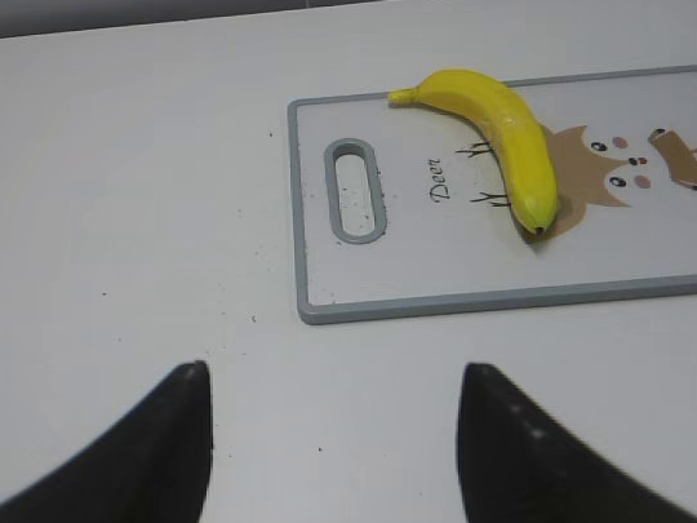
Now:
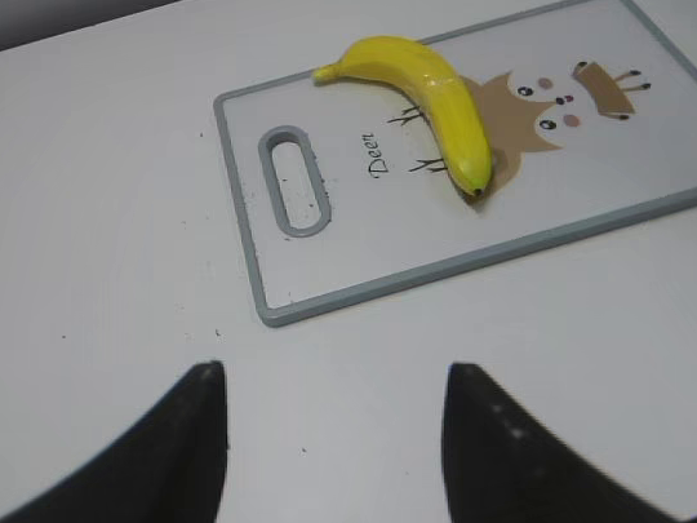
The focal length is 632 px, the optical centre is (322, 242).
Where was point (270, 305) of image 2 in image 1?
[311, 301]
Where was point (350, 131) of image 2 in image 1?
[417, 154]
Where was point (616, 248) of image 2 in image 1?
[674, 313]
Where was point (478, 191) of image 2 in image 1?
[539, 230]
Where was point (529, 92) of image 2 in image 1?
[603, 148]
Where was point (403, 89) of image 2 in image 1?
[476, 124]
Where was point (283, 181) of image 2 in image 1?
[343, 189]
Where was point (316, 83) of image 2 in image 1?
[391, 104]
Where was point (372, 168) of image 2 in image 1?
[433, 192]
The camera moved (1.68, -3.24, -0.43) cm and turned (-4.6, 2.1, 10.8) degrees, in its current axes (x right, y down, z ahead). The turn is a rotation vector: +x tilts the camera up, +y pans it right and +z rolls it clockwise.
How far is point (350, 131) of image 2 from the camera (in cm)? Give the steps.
Same point in image 1: (417, 154)
Lens distortion: small
Without the rotation = (417, 154) rotated by (4.6, -2.1, -10.8) degrees = (372, 88)
Shift in y = 88 - 131 = -43 px
Pixels from centre = 88 - 242 = -154 px
Depth = (focal length × move down - pixels from centre × move ahead) / shift = (632 × (-3.24) - (-154) × (-0.43)) / (-43) = (-2047.68 - 66.22) / (-43) = -2113.9 / (-43) = 49.2 cm
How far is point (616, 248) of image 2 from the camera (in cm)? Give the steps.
Same point in image 1: (674, 313)
Lens distortion: small
Without the rotation = (674, 313) rotated by (4.6, -2.1, -10.8) degrees = (646, 198)
Shift in y = 198 - 248 = -50 px
Pixels from centre = 198 - 242 = -44 px
Depth = (focal length × move down - pixels from centre × move ahead) / shift = (632 × (-3.24) - (-44) × (-0.43)) / (-50) = (-2047.68 - 18.92) / (-50) = -2066.6 / (-50) = 41.3 cm
